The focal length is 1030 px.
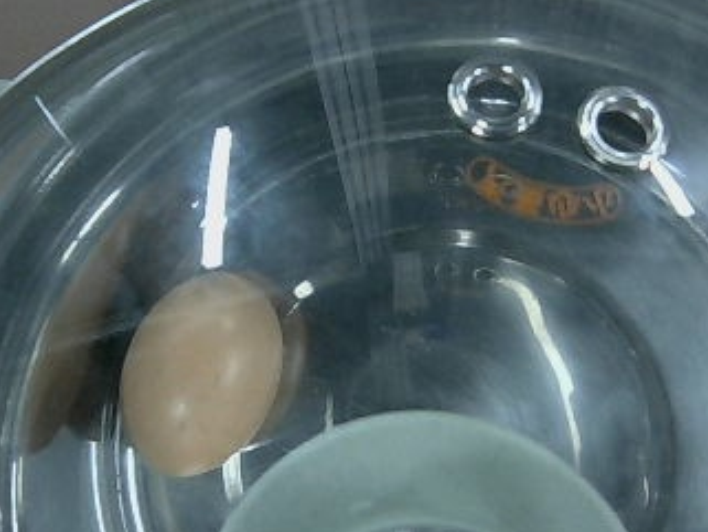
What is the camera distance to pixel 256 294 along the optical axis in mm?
272

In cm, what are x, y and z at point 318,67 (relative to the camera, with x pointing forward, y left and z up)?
(22.0, 0.8, 4.2)

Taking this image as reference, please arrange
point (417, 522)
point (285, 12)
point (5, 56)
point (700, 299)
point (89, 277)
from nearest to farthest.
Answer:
1. point (417, 522)
2. point (285, 12)
3. point (89, 277)
4. point (700, 299)
5. point (5, 56)

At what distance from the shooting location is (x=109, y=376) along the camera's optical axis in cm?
25.2

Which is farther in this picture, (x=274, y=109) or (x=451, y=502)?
(x=274, y=109)

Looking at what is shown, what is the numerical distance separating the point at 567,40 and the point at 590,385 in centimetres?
11.6

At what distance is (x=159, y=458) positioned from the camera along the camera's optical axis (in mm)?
269

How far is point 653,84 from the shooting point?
216 millimetres

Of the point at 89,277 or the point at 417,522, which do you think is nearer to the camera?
the point at 417,522

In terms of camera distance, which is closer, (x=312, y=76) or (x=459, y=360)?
(x=312, y=76)

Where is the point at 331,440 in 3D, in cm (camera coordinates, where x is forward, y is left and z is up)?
(17.1, 0.4, -2.9)

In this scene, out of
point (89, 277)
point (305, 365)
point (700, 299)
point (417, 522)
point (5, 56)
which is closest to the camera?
point (417, 522)

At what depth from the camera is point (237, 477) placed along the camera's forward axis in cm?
27.9

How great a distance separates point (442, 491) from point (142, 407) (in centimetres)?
12.3

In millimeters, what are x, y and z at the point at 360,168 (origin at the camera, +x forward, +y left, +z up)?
(249, -2, 23)

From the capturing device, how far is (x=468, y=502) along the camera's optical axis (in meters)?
0.162

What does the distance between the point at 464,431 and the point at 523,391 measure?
0.130 metres

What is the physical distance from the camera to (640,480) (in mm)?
288

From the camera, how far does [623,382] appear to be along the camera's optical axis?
0.951 feet

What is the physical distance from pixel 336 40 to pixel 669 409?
0.144 meters

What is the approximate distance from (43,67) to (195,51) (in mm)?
30

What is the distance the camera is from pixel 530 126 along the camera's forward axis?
0.235 m

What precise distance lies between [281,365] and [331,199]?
52mm
